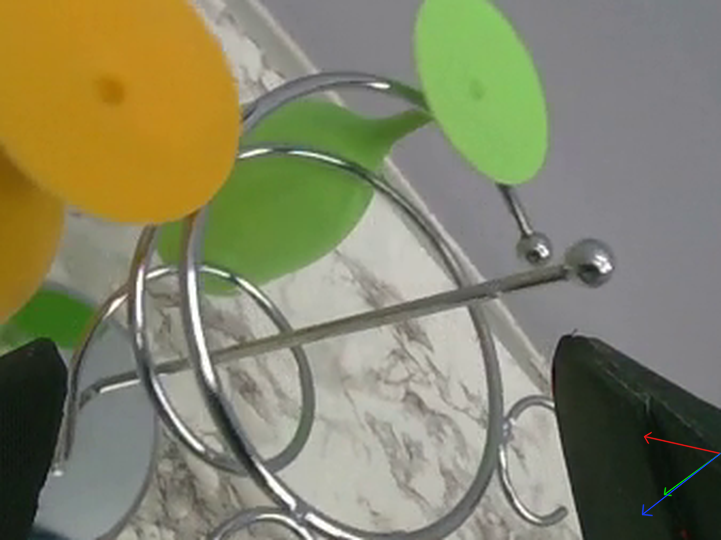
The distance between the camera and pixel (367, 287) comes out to 63 cm.
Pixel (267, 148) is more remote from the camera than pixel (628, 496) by 20 cm.
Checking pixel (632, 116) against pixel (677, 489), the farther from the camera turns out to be pixel (632, 116).
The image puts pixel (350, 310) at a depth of 61 cm.
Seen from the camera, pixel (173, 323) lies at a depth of 49 cm.
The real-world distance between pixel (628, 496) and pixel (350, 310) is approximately 50 cm.
